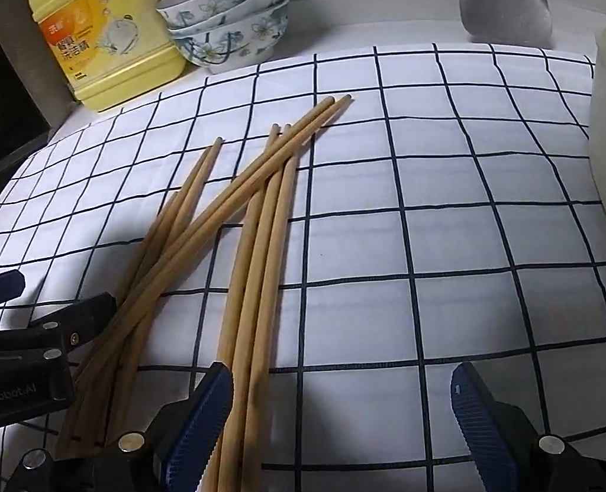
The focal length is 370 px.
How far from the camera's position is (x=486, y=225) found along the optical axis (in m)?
0.160

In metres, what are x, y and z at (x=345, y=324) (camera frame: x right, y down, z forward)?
(0.017, 0.032, 0.146)

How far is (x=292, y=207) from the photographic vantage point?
0.192m

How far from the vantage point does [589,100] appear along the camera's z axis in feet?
0.670

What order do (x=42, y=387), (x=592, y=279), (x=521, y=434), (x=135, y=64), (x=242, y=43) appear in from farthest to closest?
(x=135, y=64)
(x=242, y=43)
(x=592, y=279)
(x=42, y=387)
(x=521, y=434)

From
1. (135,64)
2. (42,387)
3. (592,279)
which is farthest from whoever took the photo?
(135,64)

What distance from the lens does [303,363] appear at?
0.459 ft

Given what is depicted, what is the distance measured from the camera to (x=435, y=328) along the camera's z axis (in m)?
0.136

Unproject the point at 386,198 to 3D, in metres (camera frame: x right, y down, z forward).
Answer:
(0.042, -0.024, 0.182)

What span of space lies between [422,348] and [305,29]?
0.370m

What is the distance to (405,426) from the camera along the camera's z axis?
0.116 metres

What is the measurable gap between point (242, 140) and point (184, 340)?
0.469 feet

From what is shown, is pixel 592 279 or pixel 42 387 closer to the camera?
pixel 42 387

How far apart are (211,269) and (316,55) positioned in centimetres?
19.7

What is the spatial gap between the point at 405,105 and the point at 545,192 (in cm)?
11.0

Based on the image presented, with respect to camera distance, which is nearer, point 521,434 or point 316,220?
point 521,434

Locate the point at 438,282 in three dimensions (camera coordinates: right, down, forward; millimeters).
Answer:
(58, 15, 148)

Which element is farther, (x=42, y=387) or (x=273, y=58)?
(x=273, y=58)

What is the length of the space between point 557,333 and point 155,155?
10.91 inches

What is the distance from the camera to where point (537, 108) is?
0.208 m

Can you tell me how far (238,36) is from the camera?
27.3 centimetres

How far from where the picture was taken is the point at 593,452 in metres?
0.088
